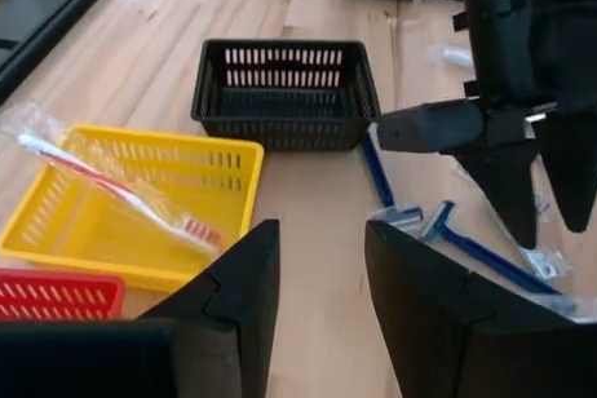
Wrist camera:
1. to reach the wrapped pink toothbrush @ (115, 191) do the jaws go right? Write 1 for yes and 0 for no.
0
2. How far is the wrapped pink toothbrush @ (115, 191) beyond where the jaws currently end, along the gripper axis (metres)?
About 0.181 metres
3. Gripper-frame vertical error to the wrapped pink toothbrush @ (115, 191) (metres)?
Down by 0.062 metres
